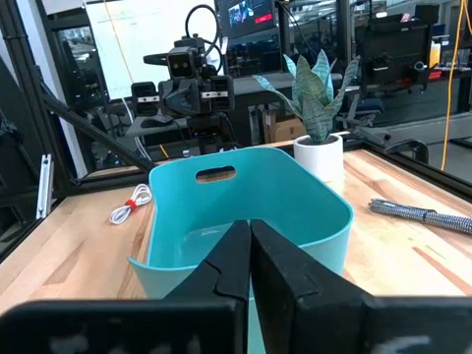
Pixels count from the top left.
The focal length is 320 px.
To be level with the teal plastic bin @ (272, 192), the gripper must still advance 31 cm.
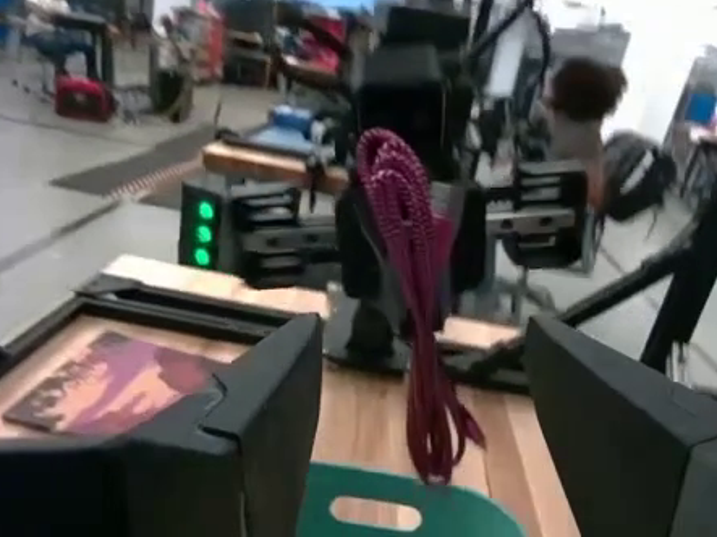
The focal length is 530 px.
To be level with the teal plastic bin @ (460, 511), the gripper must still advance 16 cm.
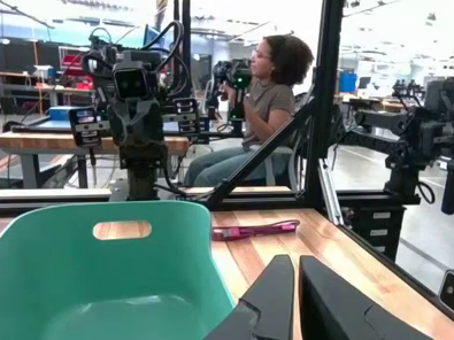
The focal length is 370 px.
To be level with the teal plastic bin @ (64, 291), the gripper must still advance 25 cm.
